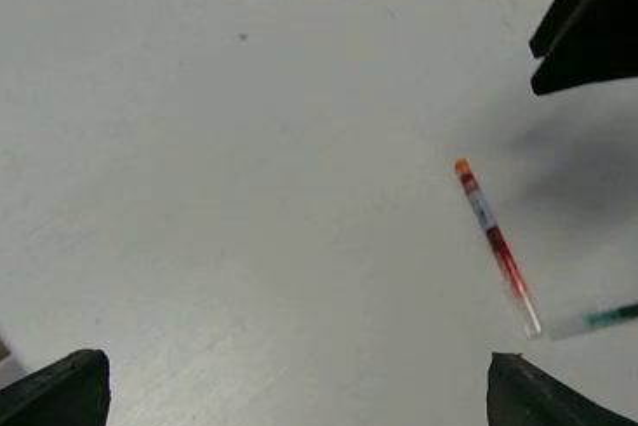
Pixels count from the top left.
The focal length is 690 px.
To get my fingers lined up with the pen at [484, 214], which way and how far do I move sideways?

Right by 12.3 centimeters

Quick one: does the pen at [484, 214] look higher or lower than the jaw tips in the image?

Higher

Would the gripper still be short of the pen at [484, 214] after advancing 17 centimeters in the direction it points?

Yes

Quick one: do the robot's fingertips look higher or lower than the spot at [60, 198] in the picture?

Lower

